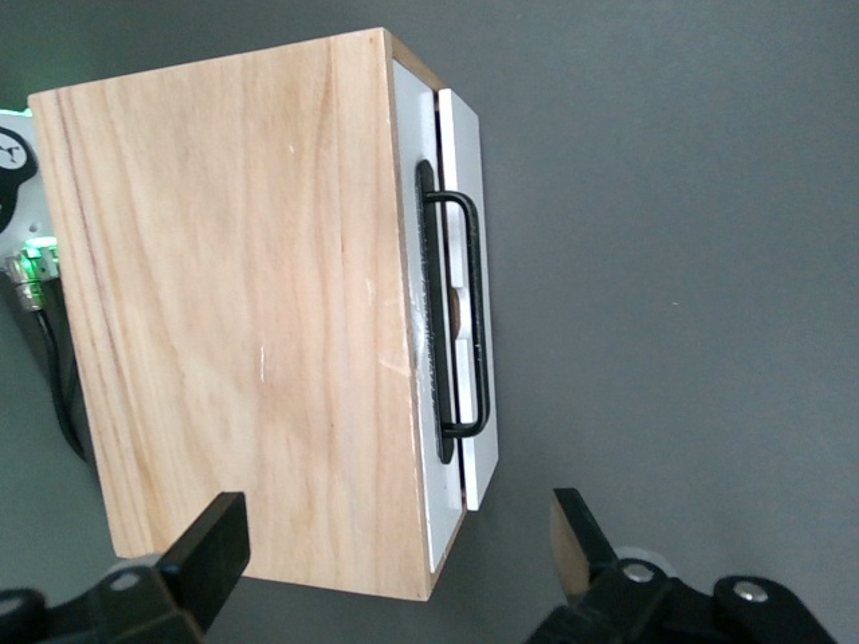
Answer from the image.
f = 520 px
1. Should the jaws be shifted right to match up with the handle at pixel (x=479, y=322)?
yes
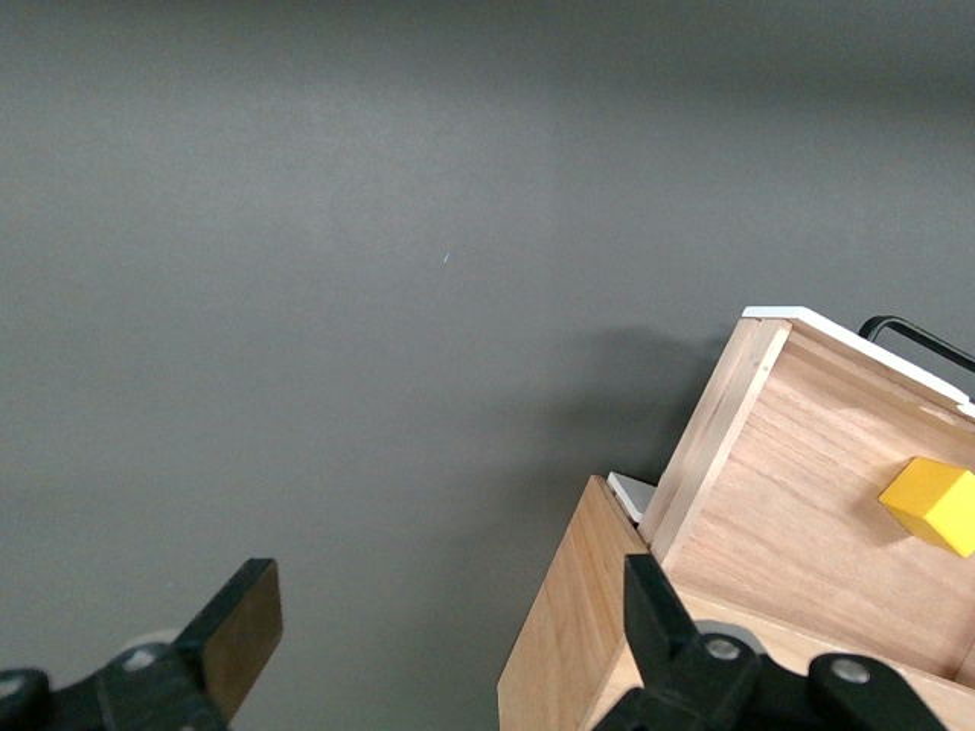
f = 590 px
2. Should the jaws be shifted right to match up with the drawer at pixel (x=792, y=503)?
yes
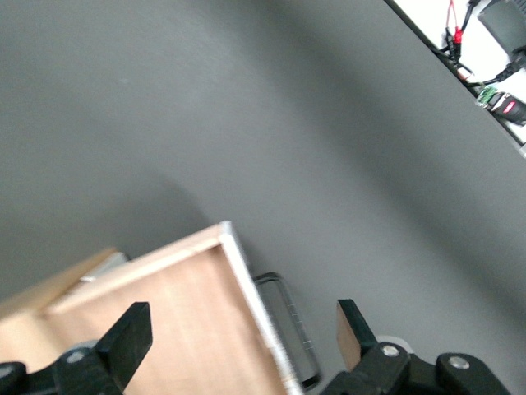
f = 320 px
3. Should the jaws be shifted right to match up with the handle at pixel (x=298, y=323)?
yes
